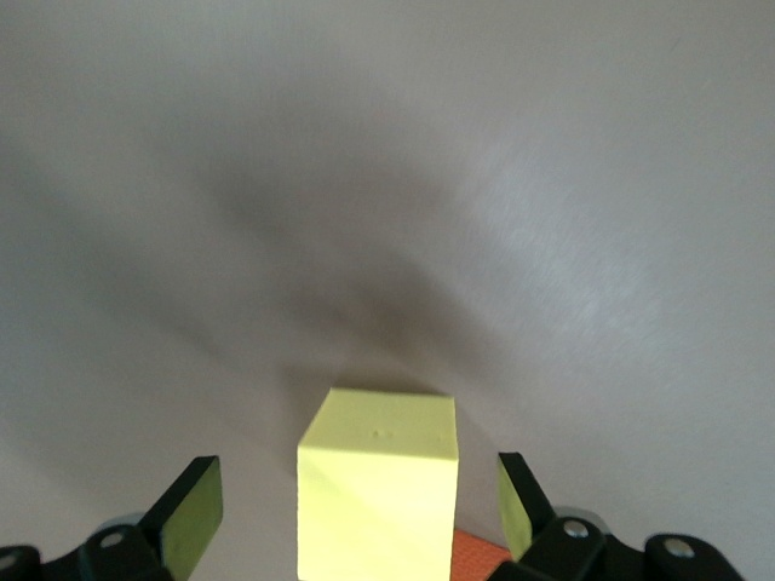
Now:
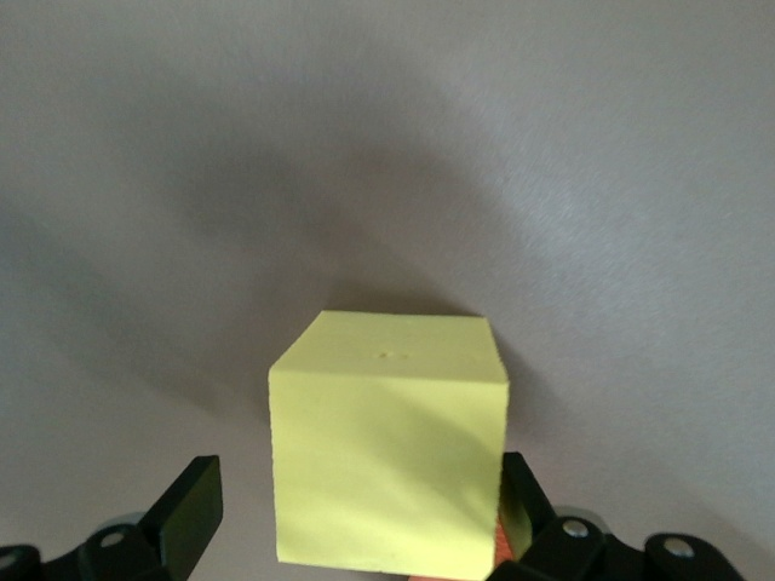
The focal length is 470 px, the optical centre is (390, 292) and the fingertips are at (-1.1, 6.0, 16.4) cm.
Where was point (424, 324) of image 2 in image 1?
[407, 403]
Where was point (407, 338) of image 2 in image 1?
[393, 418]
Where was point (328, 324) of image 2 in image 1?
[337, 404]
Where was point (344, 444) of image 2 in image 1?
[348, 500]
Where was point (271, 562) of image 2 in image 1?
[290, 577]
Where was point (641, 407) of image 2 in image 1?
[569, 466]
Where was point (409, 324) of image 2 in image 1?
[396, 403]
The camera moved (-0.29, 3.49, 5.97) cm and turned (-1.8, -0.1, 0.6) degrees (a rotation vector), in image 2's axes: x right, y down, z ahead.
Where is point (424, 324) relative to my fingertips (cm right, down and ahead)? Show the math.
Match in image 1: (407, 403)
Lens distortion: small
Corrected for the turn = (407, 403) rotated by (1.8, 0.1, -0.6) degrees = (409, 387)
Disparity in y = 387 − 324 = 63 px
Pixels from centre = 387 − 292 = 95 px
Depth = (focal length × move down − pixels from centre × move ahead) ÷ disparity = (470 × 3.49 − 95 × 5.97) ÷ 63 = (1640.3 − 567.15) ÷ 63 = 1073.15 ÷ 63 = 17.0 cm
Right of the camera = (x − centre x) × depth ÷ focal length = (424 − 390) × 17.0 ÷ 470 = 1.2 cm
Down from the camera = (y − centre y) × depth ÷ focal length = (324 − 292) × 17.0 ÷ 470 = 1.2 cm
From the fingertips = (right, down, depth) − fingertips = (1.2, 1.2, 17.0) − (-1.1, 6.0, 16.4) = (2.3, -4.8, 0.6) cm
Between the fingers? no
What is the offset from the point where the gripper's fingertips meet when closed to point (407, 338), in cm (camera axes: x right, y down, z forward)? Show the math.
Match in image 1: (393, 418)
Lens distortion: small
Corrected for the turn = (393, 418) rotated by (1.8, 0.1, -0.6) degrees = (395, 402)
Disparity in y = 402 − 338 = 64 px
Pixels from centre = 402 − 292 = 110 px
Depth = (focal length × move down − pixels from centre × move ahead) ÷ disparity = (470 × 3.49 − 110 × 5.97) ÷ 64 = (1640.3 − 656.7) ÷ 64 = 983.6 ÷ 64 = 15.4 cm
Right of the camera = (x − centre x) × depth ÷ focal length = (407 − 390) × 15.4 ÷ 470 = 0.6 cm
Down from the camera = (y − centre y) × depth ÷ focal length = (338 − 292) × 15.4 ÷ 470 = 1.5 cm
From the fingertips = (right, down, depth) − fingertips = (0.6, 1.5, 15.4) − (-1.1, 6.0, 16.4) = (1.7, -4.5, -1.0) cm
Between the fingers? no
